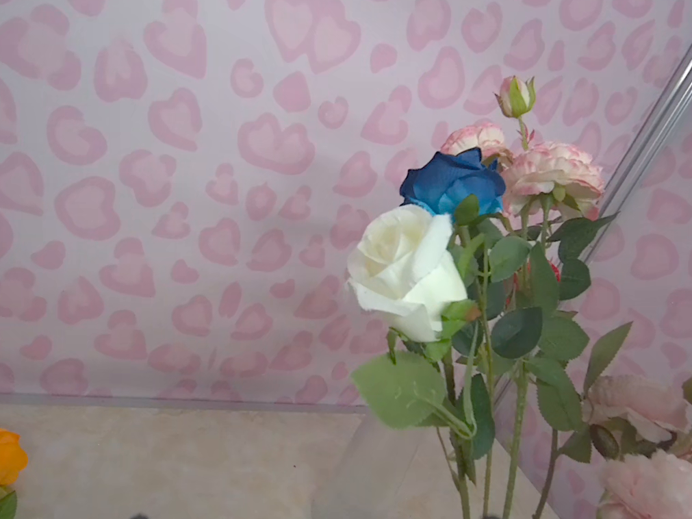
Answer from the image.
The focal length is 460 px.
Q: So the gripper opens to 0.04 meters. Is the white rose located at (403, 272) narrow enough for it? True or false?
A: False
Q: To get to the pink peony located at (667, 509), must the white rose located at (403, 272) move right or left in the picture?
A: right
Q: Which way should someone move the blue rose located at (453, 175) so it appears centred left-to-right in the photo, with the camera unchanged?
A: left
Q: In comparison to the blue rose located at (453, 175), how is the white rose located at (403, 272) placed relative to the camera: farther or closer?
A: closer
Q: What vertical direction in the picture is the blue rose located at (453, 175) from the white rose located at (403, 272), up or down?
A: up
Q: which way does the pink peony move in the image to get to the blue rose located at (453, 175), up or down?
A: up
